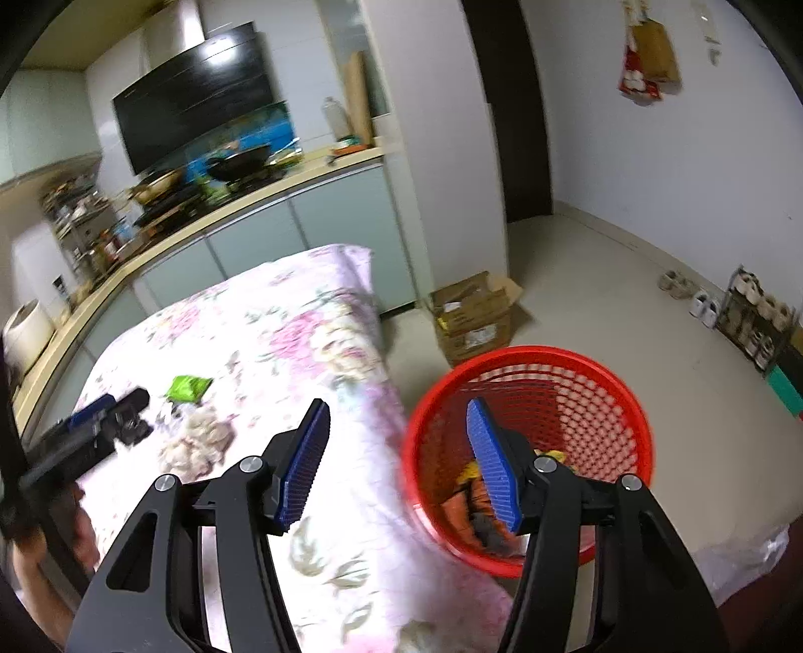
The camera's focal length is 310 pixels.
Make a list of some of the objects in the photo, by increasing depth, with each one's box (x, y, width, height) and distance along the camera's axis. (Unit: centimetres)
red plastic basket: [403, 347, 249, 231]; 28.0 cm
green snack packet: [166, 375, 46, 28]; 29.3 cm
wooden cutting board: [344, 51, 30, 96]; 89.2 cm
black wok: [207, 144, 63, 38]; 101.4 cm
cardboard box: [430, 272, 92, 93]; 103.8 cm

